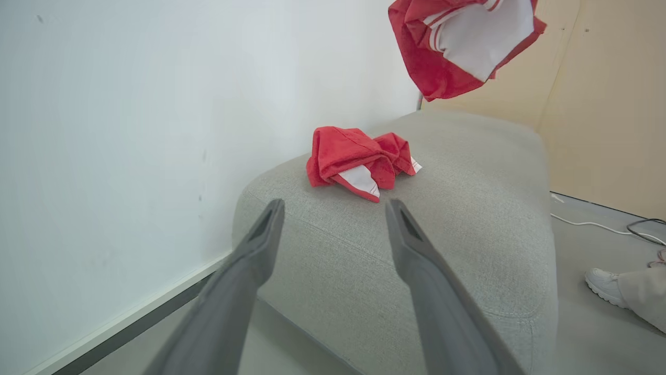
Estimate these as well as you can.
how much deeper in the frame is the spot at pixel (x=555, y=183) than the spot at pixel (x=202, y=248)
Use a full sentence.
From the camera, the spot at pixel (x=555, y=183) is more distant than the spot at pixel (x=202, y=248) by 60.6 centimetres.
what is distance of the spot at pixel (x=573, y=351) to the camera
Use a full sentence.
In camera coordinates, the spot at pixel (x=573, y=351) has a depth of 54.4 centimetres.
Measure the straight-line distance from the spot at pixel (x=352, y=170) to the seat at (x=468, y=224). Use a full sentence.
The distance from the spot at pixel (x=352, y=170) to the seat at (x=468, y=224) is 19.7 centimetres.
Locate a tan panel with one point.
(x=610, y=103)
